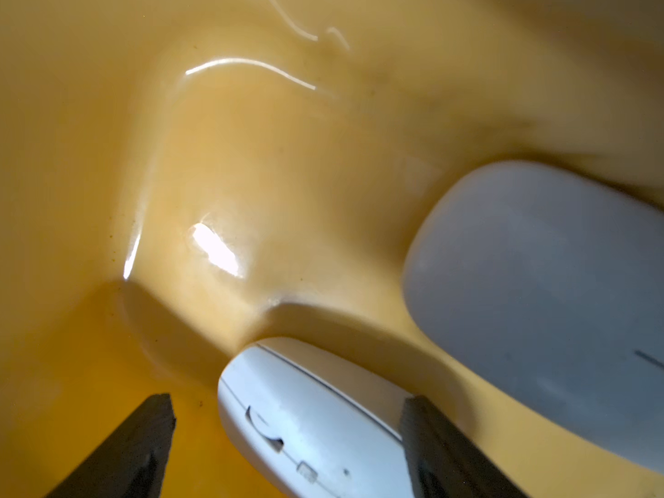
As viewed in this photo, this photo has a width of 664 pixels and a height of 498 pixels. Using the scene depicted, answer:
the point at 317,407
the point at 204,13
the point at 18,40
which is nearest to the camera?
the point at 18,40

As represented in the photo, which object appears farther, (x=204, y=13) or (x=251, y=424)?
(x=251, y=424)

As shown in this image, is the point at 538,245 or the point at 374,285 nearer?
the point at 538,245

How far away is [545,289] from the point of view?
0.293 feet

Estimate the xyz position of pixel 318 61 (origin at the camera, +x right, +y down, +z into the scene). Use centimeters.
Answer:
(-0.5, -5.2, 9.0)

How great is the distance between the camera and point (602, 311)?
0.288 ft

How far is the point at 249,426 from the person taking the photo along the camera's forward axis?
0.115 m

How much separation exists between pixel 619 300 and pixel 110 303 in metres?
0.171

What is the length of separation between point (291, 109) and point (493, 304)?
79mm

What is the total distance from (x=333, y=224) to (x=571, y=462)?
4.65 inches

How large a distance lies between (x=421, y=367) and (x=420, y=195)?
6.0 centimetres

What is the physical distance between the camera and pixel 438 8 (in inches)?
3.34

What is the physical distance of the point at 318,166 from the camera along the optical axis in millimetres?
101

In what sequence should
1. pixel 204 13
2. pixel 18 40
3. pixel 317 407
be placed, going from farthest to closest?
1. pixel 317 407
2. pixel 204 13
3. pixel 18 40

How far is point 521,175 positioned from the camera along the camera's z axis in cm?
9.0

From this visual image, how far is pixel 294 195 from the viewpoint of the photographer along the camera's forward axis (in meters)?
0.105

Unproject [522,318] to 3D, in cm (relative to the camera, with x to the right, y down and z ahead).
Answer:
(5.0, 1.7, 9.1)

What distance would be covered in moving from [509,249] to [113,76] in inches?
4.95

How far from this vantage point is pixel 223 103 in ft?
0.315

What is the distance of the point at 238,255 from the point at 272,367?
0.041m

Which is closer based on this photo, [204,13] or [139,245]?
[204,13]

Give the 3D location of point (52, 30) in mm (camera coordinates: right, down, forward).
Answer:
(-71, -52, 67)

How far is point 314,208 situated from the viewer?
106mm
